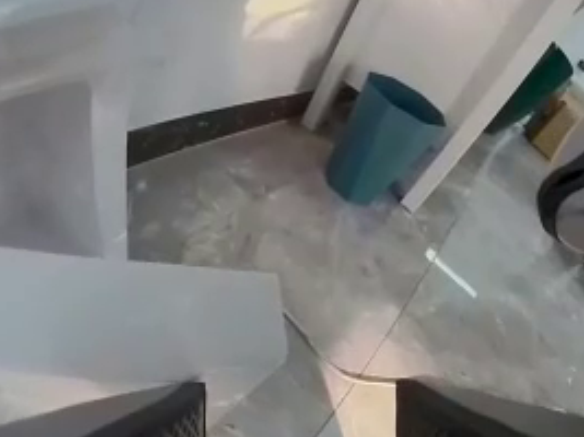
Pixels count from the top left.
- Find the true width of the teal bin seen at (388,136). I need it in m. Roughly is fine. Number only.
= 0.19
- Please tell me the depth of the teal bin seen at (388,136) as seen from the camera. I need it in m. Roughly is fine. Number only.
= 0.71
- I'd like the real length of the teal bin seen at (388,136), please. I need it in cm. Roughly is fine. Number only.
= 34
